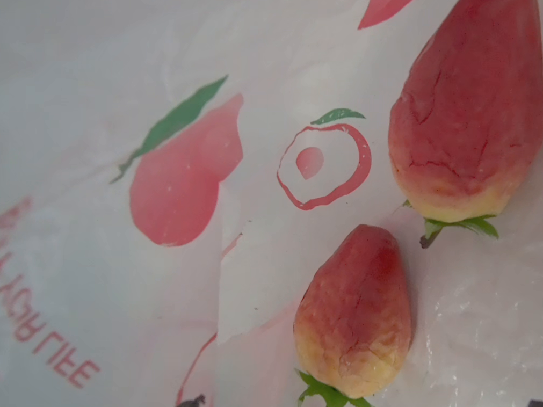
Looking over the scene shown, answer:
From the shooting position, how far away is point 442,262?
151mm

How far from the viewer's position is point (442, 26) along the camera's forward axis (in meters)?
0.115

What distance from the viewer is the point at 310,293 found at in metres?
0.168

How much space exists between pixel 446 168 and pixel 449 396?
0.324ft

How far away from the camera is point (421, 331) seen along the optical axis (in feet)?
0.520

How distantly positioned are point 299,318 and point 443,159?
0.097 m

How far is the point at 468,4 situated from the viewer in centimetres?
10.7

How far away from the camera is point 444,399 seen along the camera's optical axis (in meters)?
0.148

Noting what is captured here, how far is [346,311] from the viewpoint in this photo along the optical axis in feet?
0.489

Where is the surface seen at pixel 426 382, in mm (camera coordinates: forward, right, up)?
(156, 72, -78)

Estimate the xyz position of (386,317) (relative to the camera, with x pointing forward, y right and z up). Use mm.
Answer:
(144, 49, -45)

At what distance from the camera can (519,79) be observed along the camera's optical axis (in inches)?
3.92

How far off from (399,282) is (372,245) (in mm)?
19

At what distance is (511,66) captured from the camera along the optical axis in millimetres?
99

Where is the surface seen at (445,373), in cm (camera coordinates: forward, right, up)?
(14.9, 7.8, -7.1)
